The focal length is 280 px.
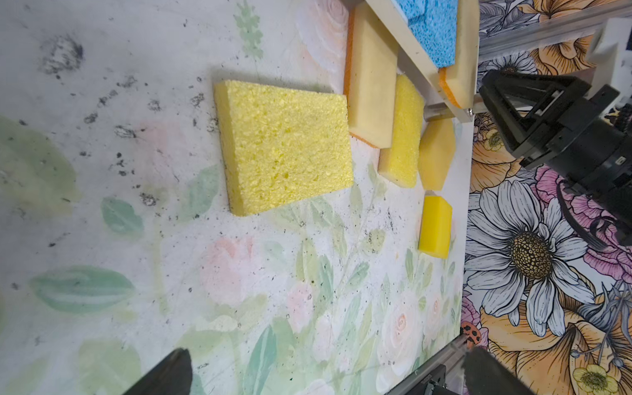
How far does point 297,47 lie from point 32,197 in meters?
0.19

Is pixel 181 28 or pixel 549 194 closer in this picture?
pixel 181 28

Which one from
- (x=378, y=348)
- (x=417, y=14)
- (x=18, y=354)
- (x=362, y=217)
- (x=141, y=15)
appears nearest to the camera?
(x=18, y=354)

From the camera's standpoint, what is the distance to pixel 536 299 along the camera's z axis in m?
0.62

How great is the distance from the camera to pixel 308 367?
0.24 metres

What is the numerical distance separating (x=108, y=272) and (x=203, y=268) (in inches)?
1.85

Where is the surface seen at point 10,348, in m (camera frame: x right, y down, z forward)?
(-0.120, 0.056, 0.115)

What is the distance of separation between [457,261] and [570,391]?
13.45 inches

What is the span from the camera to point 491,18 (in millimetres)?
698

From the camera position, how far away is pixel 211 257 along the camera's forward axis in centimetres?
17.7

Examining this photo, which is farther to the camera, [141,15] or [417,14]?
[417,14]

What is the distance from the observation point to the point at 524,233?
0.66 meters

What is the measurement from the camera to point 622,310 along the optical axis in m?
0.53

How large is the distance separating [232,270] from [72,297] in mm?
80

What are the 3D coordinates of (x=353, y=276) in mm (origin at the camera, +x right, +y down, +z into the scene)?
(40, 79, 296)

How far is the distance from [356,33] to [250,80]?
5.18 inches

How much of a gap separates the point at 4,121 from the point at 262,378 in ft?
0.64

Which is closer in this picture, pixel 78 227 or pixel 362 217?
pixel 78 227

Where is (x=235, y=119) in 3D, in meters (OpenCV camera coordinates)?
(-0.047, -0.043, 0.171)

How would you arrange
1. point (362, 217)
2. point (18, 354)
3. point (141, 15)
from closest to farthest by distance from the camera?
point (18, 354)
point (141, 15)
point (362, 217)

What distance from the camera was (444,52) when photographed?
26.0 centimetres

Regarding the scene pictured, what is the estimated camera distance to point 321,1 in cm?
24.9

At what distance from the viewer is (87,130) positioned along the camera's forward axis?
0.13 meters
